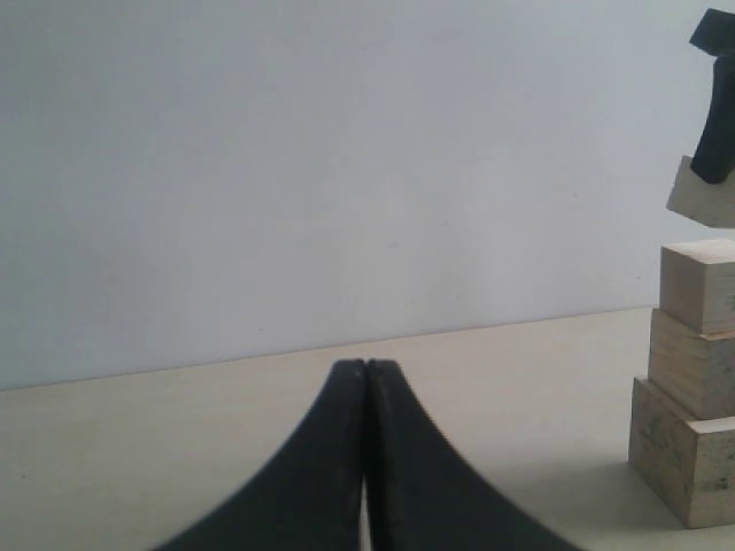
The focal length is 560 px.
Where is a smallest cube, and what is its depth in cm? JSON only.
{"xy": [697, 270], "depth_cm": 37.9}
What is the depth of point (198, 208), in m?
0.662
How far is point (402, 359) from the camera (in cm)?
67.8
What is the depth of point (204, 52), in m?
0.615
